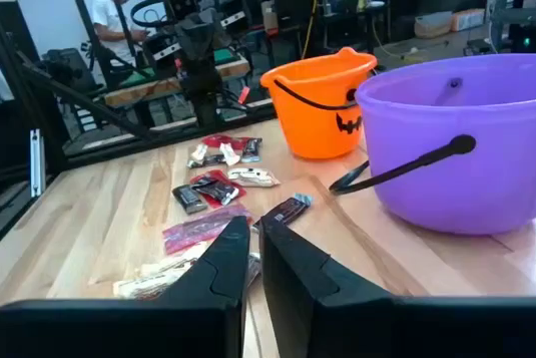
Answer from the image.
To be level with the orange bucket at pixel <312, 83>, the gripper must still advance 0.349 metres.
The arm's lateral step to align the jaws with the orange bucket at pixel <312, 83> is 0.098 metres right.
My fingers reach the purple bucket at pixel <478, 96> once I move 0.260 metres right, 0.016 metres up and 0.264 metres forward.
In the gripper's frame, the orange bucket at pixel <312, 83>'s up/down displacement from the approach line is 0.022 metres up.
